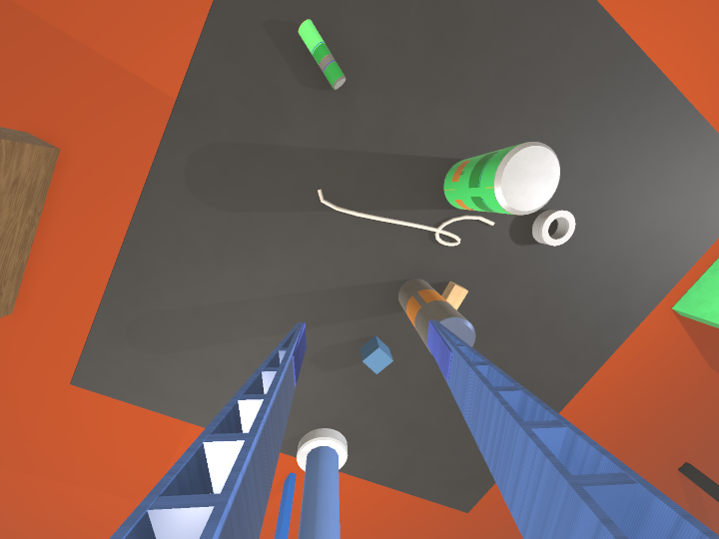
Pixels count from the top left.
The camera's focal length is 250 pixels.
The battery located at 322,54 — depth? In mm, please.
The battery located at 322,54 sits about 278 millimeters away.
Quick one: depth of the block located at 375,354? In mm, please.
That's 376 millimeters.
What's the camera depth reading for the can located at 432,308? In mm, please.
286 millimeters from the camera.
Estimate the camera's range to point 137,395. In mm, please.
Its depth is about 394 millimeters.
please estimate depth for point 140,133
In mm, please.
That's 940 millimeters.
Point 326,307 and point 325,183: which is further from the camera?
It's point 326,307.
